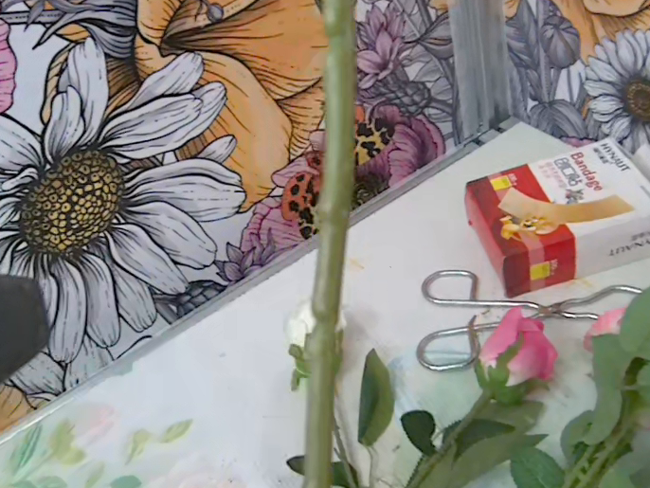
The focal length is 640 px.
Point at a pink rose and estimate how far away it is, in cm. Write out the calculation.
Location: (519, 338)
Edges: (495, 330), (552, 373)
Size in pixels = √((552 - 495)² + (373 - 330)²) = 71 px
Actual size ≈ 4.8 cm
Depth = focal length × actual size / size in pixels = 640 × 4.8 / 71 = 43.3 cm
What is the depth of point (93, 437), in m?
0.535
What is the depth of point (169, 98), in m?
0.556
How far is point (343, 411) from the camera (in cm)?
49.4
